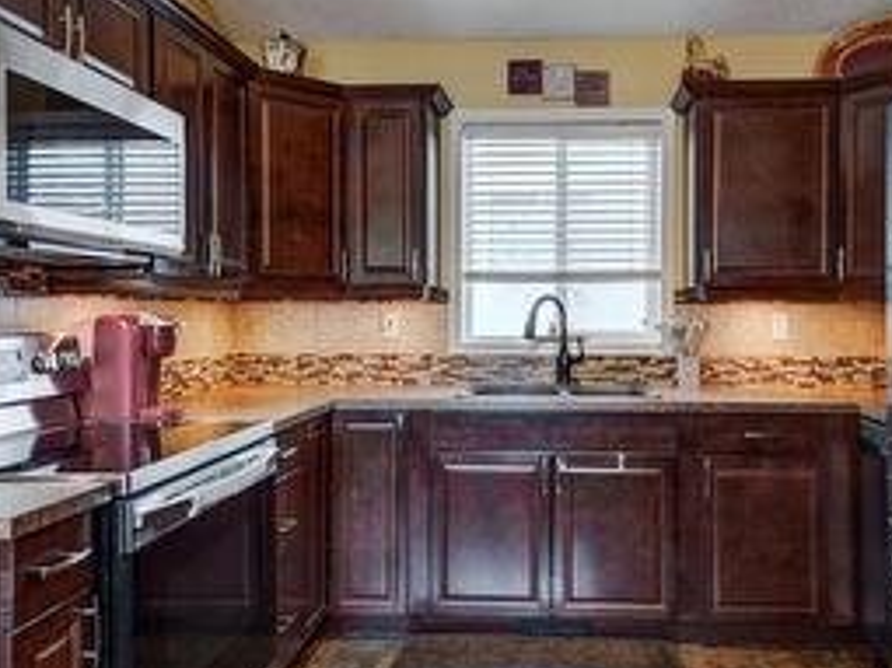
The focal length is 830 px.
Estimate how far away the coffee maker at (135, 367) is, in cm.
237.3
